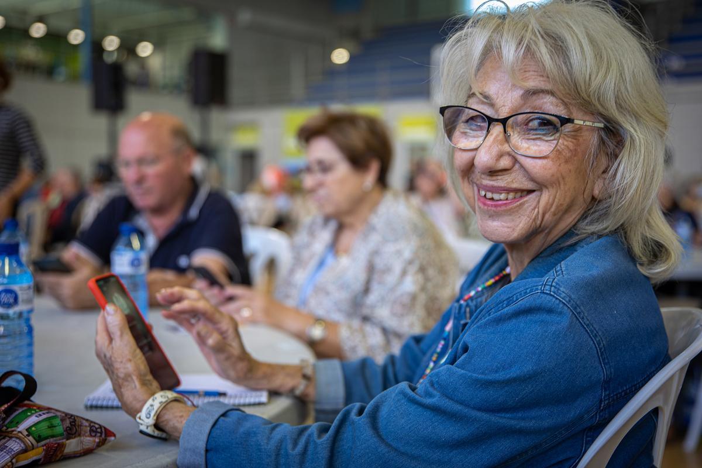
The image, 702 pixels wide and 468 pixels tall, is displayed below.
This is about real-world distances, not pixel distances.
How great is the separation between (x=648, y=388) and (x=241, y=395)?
73 centimetres

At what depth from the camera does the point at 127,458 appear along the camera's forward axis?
894mm

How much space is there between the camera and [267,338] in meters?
1.71

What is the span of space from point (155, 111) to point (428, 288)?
15118 mm

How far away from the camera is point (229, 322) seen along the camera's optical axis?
3.90 ft

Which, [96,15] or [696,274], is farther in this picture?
[96,15]

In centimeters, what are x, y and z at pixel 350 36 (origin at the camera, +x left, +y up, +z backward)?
(1, 589, -1733)

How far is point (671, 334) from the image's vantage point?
111 cm

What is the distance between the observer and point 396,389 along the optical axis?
0.87 m

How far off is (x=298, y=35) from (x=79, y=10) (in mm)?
6392

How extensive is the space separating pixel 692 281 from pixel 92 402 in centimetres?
444

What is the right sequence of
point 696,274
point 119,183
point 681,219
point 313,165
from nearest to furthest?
1. point 313,165
2. point 696,274
3. point 681,219
4. point 119,183

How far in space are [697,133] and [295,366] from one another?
10.7 metres

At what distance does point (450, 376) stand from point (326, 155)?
1.55 metres

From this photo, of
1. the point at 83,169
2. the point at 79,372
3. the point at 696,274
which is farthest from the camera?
the point at 83,169

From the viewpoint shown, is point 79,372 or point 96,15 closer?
point 79,372

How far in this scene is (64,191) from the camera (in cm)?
851

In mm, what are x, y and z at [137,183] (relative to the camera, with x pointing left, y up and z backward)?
(885, 208, -2412)

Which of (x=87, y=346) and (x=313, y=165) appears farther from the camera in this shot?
(x=313, y=165)

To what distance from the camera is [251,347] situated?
5.22ft

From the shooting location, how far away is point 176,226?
8.02 ft

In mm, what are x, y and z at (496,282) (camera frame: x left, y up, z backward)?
(-287, -95, -1143)

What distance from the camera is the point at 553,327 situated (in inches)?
30.4
